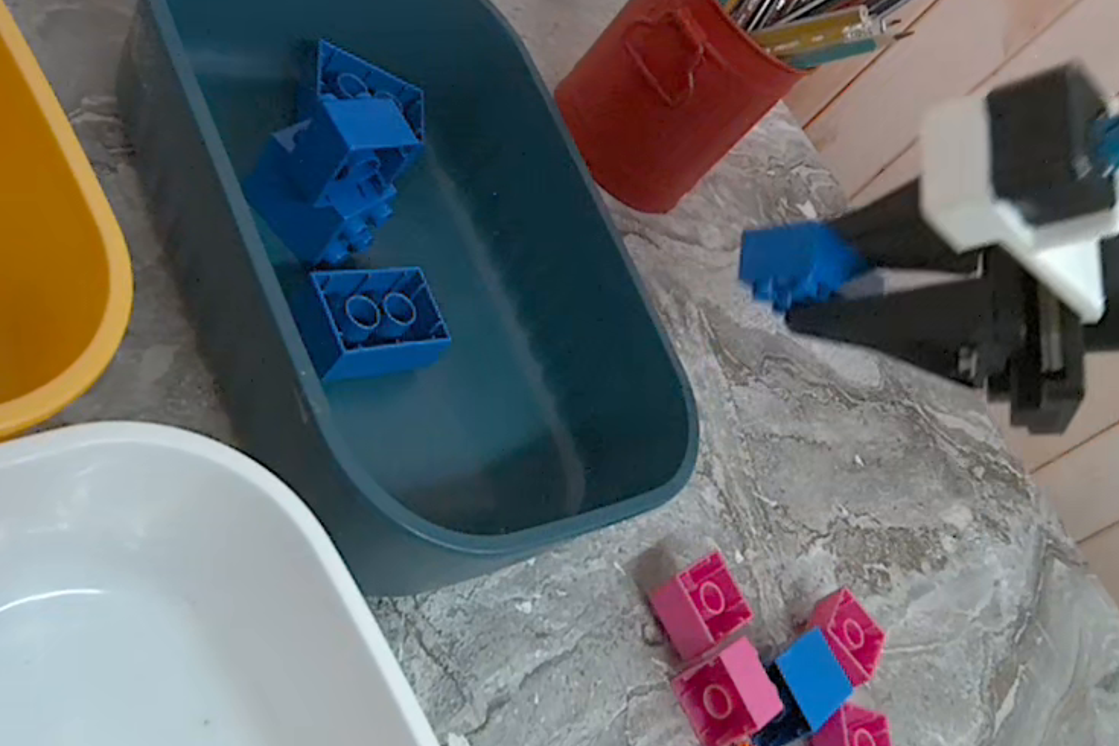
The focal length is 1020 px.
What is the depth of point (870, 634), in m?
0.490
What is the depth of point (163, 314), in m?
0.346
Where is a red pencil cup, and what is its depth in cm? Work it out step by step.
Pixel: (670, 96)
Edges: (605, 28), (728, 151)
Size in pixels = √((728 − 605)² + (151 − 28)²) = 174 px
Actual size ≈ 8.7 cm
Depth = focal length × actual size / size in pixels = 1020 × 8.7 / 174 = 51.0 cm
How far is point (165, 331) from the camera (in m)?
0.343
